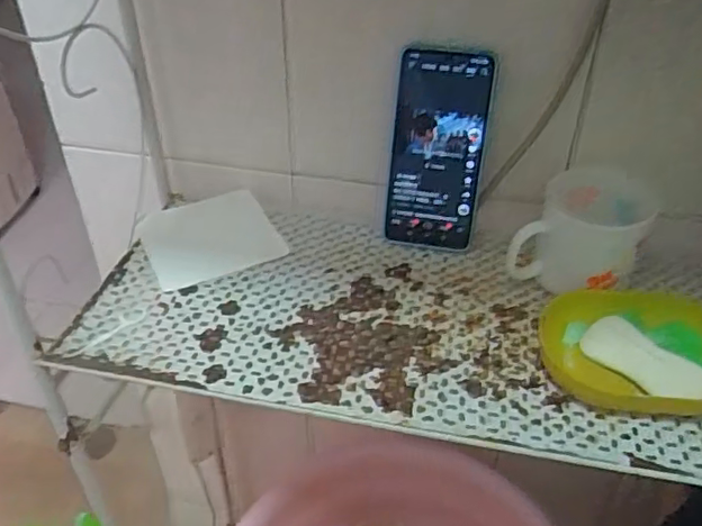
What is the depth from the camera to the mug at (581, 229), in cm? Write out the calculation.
Edges: (613, 168), (554, 293)
Physical span parallel to the image plane ~ 11.1 cm
Span in the image = sqrt((613 - 554)**2 + (293 - 168)**2) = 138 px
Focal length ~ 660 px
Depth = focal length * physical span / span in the image = 660 * 11.1 / 138 = 53.1 cm
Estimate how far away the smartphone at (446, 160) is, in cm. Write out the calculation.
Edges: (452, 50), (427, 246)
Physical span parallel to the image plane ~ 16.8 cm
Span in the image = sqrt((452 - 427)**2 + (246 - 50)**2) = 198 px
Depth = focal length * physical span / span in the image = 660 * 16.8 / 198 = 56.0 cm
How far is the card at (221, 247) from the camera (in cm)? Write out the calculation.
Edges: (146, 255), (269, 219)
Physical span parallel to the image plane ~ 11.8 cm
Span in the image = sqrt((269 - 146)**2 + (255 - 219)**2) = 128 px
Depth = focal length * physical span / span in the image = 660 * 11.8 / 128 = 60.8 cm
